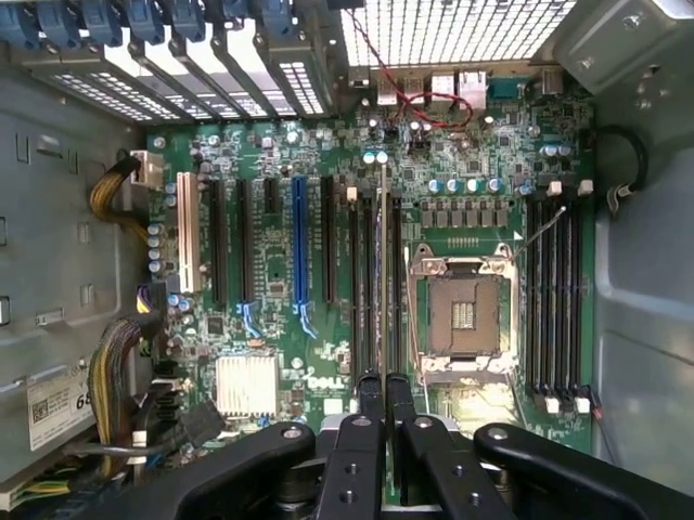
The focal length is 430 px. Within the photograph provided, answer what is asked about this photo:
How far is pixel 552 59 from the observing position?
0.847 feet

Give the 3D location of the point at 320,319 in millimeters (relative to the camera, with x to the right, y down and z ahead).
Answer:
(-19, 40, 313)

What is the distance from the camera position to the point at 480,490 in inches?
3.04

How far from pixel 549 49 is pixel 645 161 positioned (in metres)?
0.085

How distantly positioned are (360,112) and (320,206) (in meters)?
0.073

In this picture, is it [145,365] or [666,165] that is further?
[145,365]

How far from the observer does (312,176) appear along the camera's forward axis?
0.308m

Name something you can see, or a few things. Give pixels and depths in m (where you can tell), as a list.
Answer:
- socket [461,314]: 0.303 m
- ram [382,282]

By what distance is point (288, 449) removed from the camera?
9.5cm

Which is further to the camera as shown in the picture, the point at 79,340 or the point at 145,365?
the point at 145,365

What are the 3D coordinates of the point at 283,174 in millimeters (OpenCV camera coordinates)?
(-46, -65, 310)

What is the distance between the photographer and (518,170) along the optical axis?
0.297 metres

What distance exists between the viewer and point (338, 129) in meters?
0.306

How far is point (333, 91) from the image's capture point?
0.274 meters

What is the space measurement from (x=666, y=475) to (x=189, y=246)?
317 millimetres

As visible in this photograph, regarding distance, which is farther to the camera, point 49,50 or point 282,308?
point 282,308

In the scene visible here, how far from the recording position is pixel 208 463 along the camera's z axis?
0.088 m

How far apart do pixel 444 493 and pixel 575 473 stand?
3.0 cm
